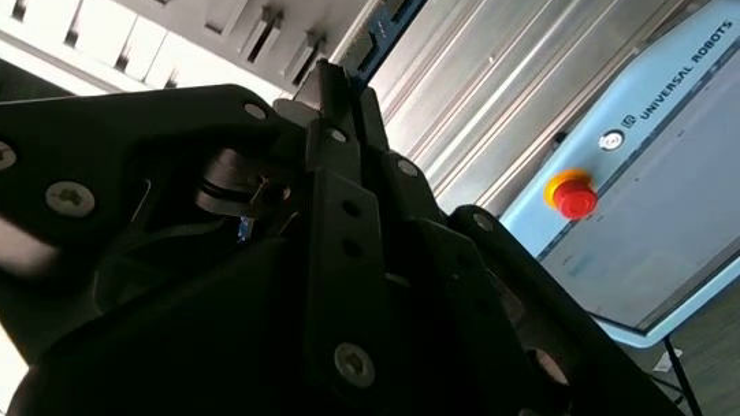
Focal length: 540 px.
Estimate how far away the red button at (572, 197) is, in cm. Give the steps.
True span ≈ 3.0 cm
Edges: (560, 185), (589, 214)
Span in pixels = √((589 − 560)² + (214 − 185)²) = 41 px
Distance from the camera = focal length × true span / span in pixels = 540 × 3.0 / 41 = 39.5 cm
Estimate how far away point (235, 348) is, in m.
0.069
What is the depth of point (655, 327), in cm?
50.5
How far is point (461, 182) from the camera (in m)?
0.460
